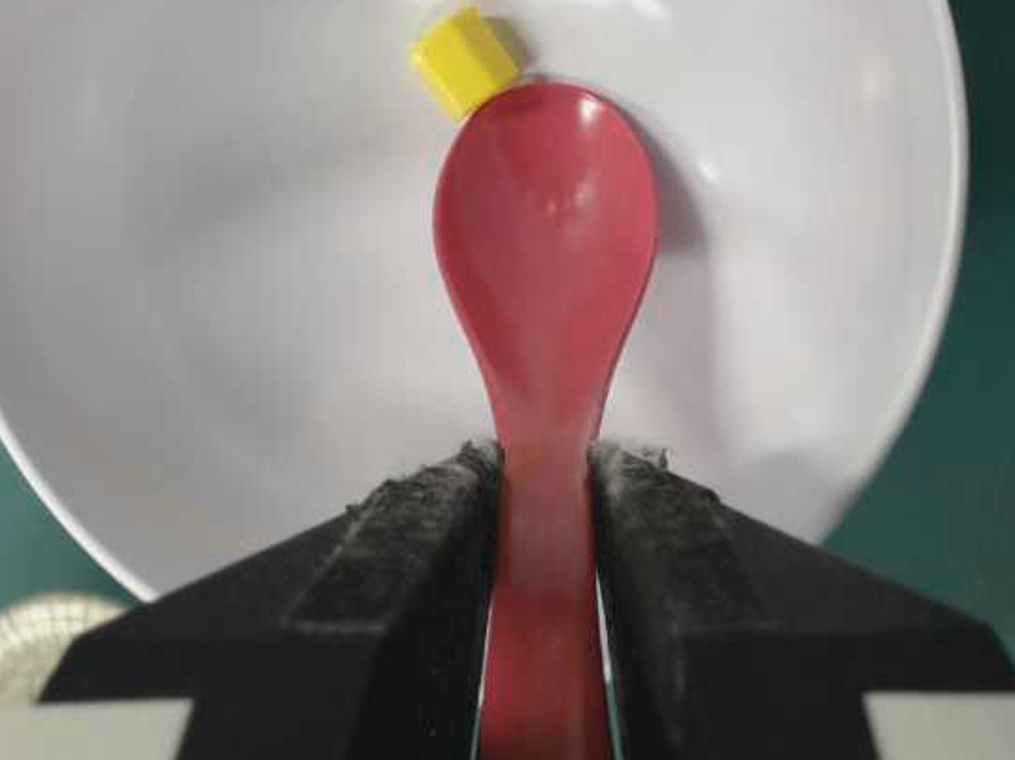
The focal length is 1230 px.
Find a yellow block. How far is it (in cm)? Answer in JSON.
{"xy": [461, 55], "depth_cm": 21.6}
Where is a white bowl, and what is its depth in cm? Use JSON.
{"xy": [217, 346], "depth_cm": 22.6}
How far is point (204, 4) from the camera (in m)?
0.216
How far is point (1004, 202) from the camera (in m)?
0.234
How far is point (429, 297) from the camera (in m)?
0.237
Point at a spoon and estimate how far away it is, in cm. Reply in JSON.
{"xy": [544, 214], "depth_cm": 19.8}
